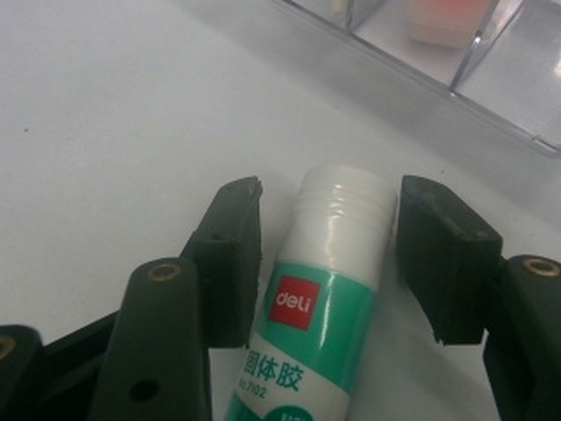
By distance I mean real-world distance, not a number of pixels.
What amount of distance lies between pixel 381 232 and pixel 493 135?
0.06m

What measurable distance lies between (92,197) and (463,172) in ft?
0.38

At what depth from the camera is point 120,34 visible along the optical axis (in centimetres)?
14.4

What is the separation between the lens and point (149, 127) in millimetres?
128

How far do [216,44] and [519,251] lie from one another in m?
0.12

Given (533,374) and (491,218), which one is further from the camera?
(491,218)

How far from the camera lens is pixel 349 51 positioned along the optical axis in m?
0.13

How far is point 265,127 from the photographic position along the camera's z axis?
0.410 feet

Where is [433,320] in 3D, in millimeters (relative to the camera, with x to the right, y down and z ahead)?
(32, 23, 78)

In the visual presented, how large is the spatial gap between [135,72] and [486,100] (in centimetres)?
12.0

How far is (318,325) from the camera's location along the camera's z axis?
7.8 centimetres

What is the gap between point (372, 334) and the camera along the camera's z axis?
3.93 inches

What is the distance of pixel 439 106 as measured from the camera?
0.12 meters

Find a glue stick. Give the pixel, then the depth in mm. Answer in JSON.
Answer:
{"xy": [326, 283], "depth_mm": 81}

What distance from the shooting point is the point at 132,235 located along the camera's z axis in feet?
0.38

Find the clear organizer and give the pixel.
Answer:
[547,97]

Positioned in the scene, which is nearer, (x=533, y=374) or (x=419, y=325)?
(x=533, y=374)

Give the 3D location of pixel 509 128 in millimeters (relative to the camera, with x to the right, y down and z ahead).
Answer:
(73, -26, 118)

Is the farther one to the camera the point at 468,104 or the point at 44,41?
the point at 44,41
